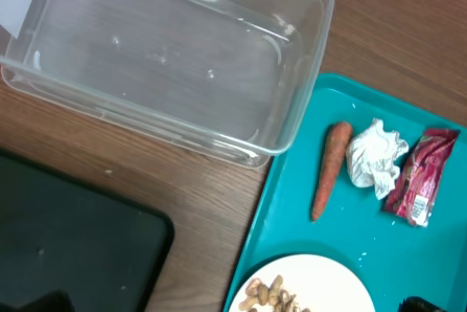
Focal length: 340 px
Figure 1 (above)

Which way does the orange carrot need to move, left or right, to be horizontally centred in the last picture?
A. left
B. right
A
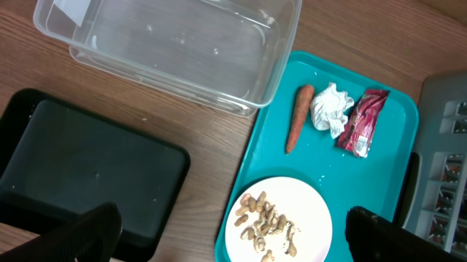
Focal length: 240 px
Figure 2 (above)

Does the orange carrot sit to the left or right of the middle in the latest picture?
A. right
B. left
A
